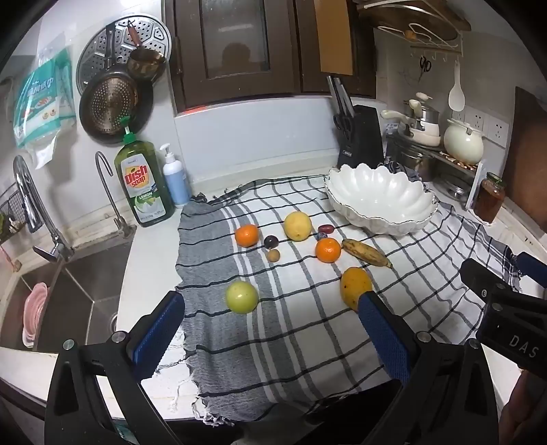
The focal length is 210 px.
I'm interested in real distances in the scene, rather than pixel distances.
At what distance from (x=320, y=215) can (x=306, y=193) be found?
114mm

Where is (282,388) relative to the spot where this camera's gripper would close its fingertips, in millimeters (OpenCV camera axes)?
(15, 156, 76)

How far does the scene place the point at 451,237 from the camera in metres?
0.371

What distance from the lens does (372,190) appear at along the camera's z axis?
53.4 cm

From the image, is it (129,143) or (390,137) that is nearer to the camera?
(129,143)

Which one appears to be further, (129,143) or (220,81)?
(220,81)

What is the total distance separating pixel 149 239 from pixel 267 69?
58.6 cm

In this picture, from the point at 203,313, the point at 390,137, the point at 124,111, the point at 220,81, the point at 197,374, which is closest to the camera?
the point at 197,374

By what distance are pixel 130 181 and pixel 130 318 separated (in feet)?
1.047

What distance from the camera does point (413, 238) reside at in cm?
39.1

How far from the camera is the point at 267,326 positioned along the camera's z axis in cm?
28.0

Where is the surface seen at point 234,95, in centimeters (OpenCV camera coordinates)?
(-11.0, -40.9, 52.4)

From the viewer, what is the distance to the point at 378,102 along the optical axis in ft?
2.091

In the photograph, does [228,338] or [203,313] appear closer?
[228,338]

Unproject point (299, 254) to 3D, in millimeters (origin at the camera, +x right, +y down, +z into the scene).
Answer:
(54, 40, 389)

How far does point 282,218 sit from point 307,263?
15.1 centimetres

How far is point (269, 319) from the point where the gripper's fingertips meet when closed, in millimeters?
181

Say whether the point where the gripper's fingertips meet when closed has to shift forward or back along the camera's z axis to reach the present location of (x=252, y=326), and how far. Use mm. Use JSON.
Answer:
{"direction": "forward", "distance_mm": 151}

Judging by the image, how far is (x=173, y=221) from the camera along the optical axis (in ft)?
1.703

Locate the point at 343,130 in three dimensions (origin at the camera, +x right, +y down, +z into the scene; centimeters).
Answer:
(22.9, -32.3, 58.5)

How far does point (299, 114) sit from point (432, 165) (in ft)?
1.682

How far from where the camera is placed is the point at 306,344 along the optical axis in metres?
0.254

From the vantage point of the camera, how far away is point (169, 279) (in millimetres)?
364

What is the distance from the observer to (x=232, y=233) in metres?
0.456

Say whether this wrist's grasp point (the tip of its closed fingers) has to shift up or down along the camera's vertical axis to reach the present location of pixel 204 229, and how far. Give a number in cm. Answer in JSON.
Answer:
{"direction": "up", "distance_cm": 4.2}

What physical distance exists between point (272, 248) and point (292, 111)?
1.445 feet

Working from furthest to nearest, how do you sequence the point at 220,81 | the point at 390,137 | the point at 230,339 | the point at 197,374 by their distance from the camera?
the point at 390,137 > the point at 220,81 > the point at 230,339 > the point at 197,374
